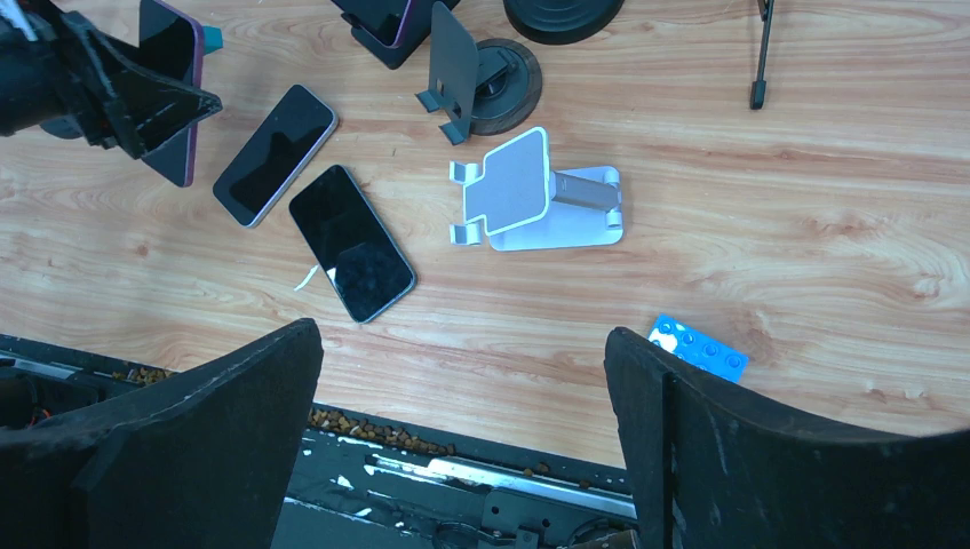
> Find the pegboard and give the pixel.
can't see any pegboard
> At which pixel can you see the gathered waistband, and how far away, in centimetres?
can't see any gathered waistband
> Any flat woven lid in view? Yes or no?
no
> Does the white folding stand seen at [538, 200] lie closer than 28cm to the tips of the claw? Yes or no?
yes
